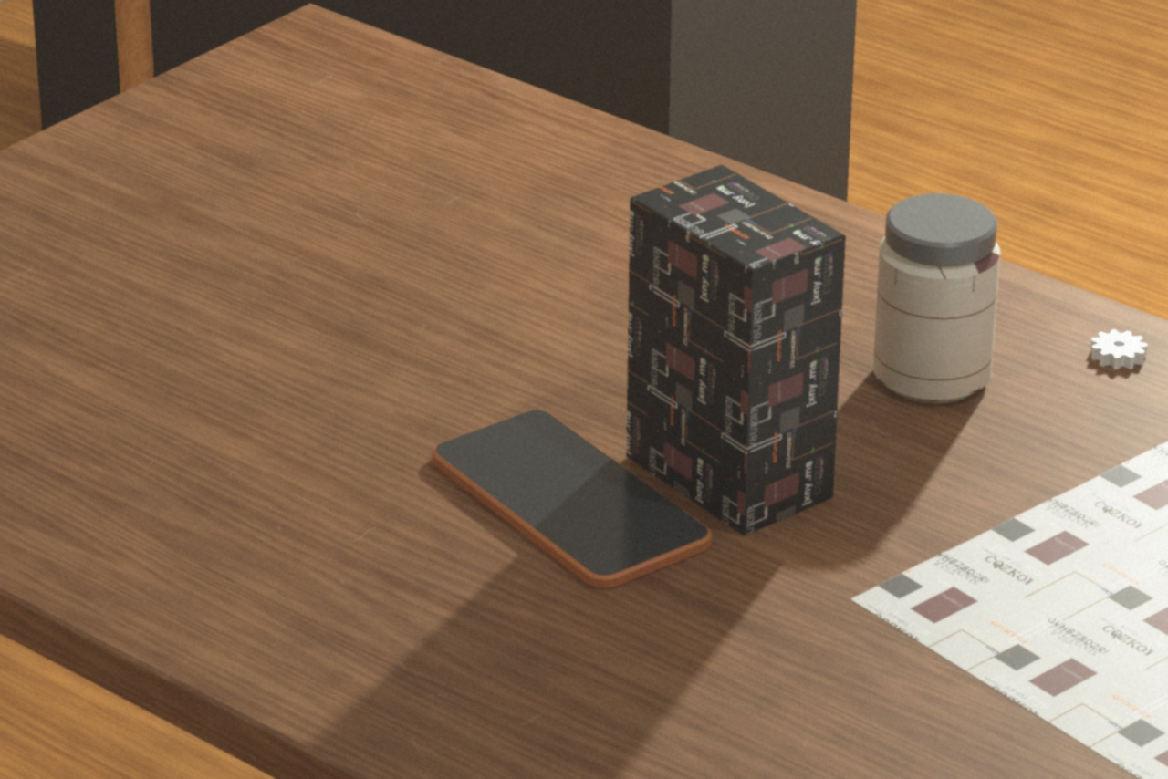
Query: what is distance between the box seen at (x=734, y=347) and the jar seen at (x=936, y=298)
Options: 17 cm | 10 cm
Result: 17 cm
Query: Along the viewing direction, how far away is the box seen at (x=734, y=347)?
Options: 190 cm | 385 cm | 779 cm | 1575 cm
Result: 190 cm
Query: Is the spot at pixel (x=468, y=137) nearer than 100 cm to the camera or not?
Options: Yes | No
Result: No
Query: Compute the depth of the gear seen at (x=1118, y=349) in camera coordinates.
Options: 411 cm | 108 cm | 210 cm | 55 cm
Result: 210 cm
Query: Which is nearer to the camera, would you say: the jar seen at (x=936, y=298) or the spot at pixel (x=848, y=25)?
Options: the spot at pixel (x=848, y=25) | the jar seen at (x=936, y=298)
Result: the jar seen at (x=936, y=298)
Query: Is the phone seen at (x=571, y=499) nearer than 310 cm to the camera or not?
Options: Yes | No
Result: Yes
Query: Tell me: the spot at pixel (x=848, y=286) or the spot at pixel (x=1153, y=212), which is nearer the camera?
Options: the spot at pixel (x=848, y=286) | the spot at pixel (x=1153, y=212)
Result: the spot at pixel (x=848, y=286)
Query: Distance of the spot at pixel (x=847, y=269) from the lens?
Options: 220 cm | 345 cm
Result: 220 cm
